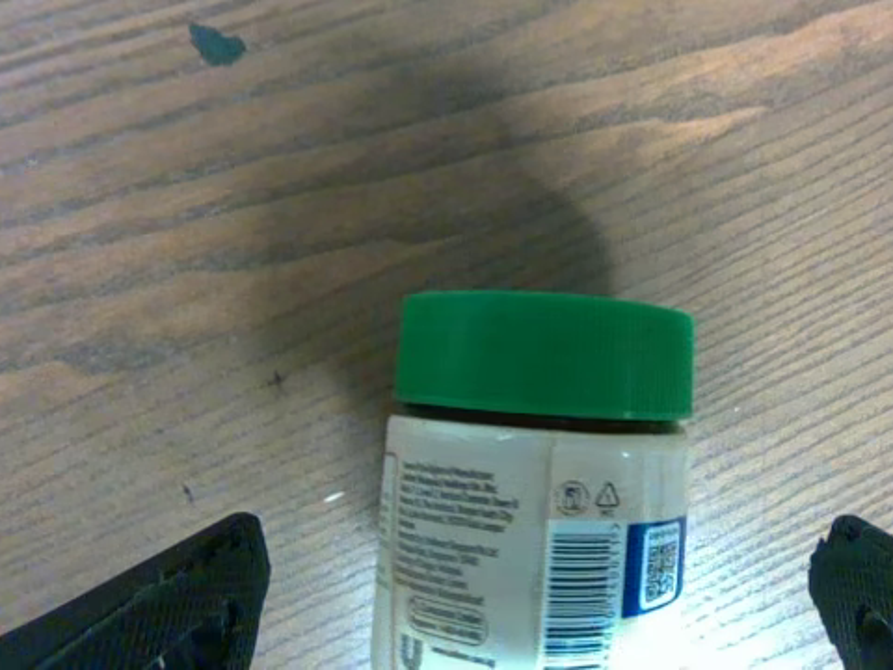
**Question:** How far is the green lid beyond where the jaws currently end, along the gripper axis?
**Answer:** About 2.4 centimetres

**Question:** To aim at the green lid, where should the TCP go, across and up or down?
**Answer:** Right: 0.2 centimetres and up: 2.2 centimetres

